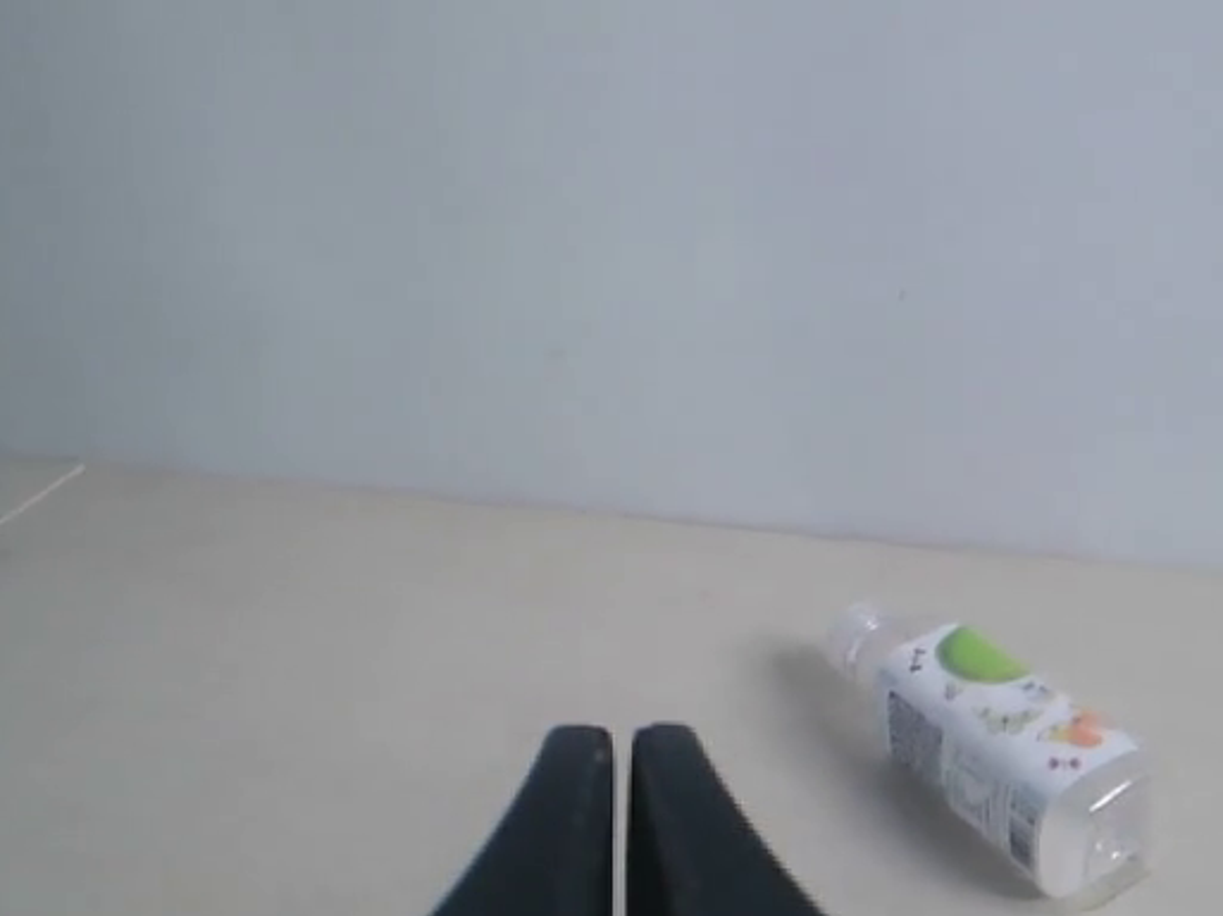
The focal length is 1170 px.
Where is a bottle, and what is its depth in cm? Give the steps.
Position in the image: (997, 750)
Edge pixels: (854, 608), (1144, 867)
Apparent size = √((1144 − 854)² + (867 − 608)²) = 389 px
True size ≈ 17.5 cm
Distance from the camera = focal length × true size / apparent size = 1170 × 17.5 / 389 = 52.6 cm
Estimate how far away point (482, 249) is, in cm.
74.9
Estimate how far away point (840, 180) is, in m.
0.627
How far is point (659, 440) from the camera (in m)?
0.777
